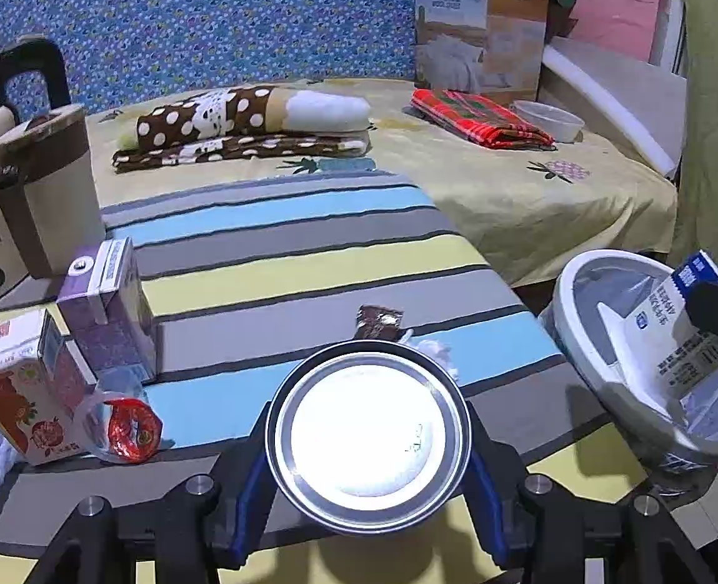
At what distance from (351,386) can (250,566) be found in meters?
0.102

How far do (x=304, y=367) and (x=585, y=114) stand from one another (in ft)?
4.441

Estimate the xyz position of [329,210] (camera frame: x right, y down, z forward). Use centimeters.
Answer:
(-2.8, -7.7, 35.6)

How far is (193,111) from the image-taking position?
0.618 m

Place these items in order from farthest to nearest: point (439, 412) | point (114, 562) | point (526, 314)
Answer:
point (526, 314)
point (439, 412)
point (114, 562)

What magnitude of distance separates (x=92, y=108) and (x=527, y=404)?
1.482 metres

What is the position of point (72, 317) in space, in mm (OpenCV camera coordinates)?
(-142, 10, 151)

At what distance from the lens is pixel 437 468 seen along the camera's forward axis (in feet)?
0.277

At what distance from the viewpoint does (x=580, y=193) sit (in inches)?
26.04

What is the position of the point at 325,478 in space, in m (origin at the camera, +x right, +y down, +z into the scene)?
(-0.008, 0.044, 0.084)

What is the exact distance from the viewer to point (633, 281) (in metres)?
0.332

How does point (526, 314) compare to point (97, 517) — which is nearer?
point (97, 517)

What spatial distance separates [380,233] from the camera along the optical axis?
32.9 cm

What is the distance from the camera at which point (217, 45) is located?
105.7cm

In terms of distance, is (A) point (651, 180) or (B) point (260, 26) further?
(B) point (260, 26)

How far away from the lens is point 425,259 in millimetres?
303

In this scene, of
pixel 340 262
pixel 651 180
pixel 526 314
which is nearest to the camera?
pixel 526 314

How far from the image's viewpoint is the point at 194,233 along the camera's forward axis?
1.048ft

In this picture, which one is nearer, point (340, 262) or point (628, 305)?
point (340, 262)

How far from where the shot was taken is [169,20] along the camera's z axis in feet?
3.057

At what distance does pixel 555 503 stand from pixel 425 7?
1493mm

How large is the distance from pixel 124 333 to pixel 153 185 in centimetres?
50.2

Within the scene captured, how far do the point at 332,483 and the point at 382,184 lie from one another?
364 mm
